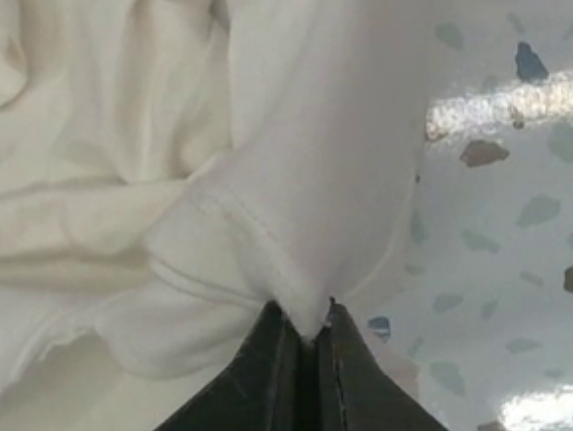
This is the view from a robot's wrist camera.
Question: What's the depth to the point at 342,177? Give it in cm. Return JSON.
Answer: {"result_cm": 16.0}

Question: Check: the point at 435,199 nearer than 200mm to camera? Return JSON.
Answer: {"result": false}

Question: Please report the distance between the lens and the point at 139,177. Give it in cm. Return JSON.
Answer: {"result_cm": 35.7}

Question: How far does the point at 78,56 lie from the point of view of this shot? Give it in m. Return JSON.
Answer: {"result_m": 0.371}

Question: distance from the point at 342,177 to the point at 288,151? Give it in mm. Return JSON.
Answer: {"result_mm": 13}

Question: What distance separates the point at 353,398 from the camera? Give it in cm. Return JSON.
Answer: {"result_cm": 9.6}

